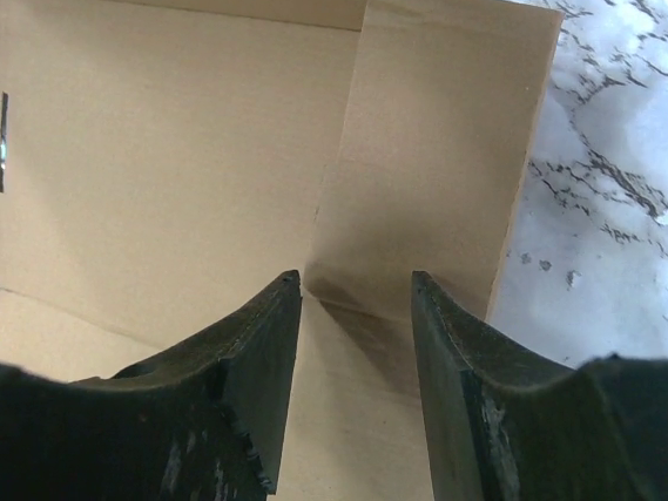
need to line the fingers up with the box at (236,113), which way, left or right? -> left
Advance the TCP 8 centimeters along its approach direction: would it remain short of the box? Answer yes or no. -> yes
